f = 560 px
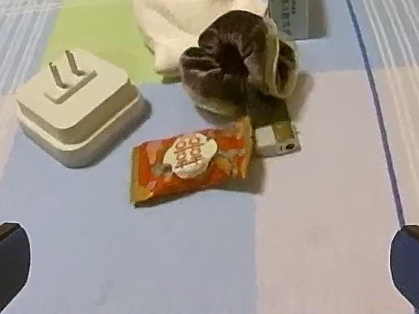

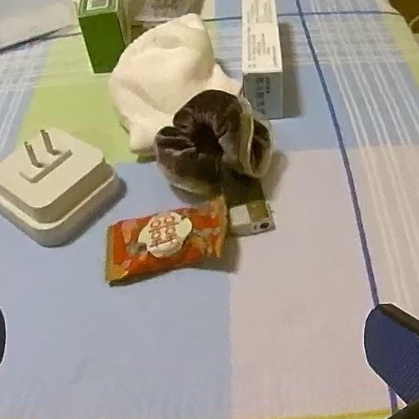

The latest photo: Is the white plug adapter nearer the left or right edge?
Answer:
left
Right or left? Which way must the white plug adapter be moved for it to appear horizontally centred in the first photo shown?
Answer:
right
